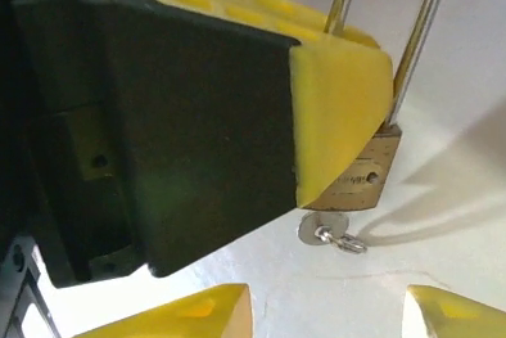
- forward distance from fingertips along the gripper's axis to the padlock located at x=360, y=181: 5 cm.
- the padlock located at x=360, y=181 lateral offset from the fingertips: 1 cm to the right.
